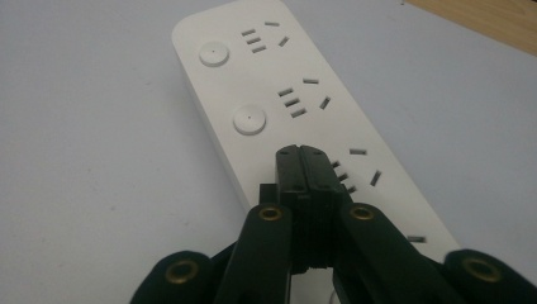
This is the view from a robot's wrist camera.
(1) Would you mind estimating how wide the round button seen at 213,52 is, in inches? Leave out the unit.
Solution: 0.6
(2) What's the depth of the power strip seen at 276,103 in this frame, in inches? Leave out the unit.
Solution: 5.0
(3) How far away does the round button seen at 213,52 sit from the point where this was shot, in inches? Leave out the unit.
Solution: 5.3
